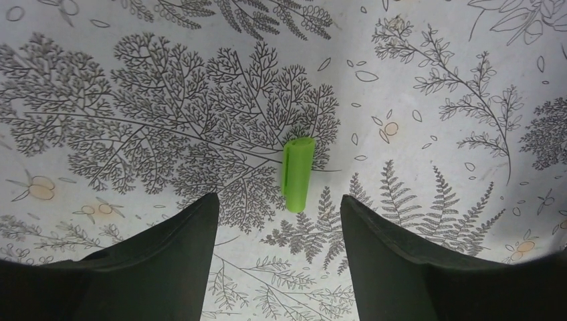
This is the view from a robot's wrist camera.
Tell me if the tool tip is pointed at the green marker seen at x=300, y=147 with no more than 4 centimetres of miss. yes
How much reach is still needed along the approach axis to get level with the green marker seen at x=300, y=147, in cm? About 1.2 centimetres along the axis.
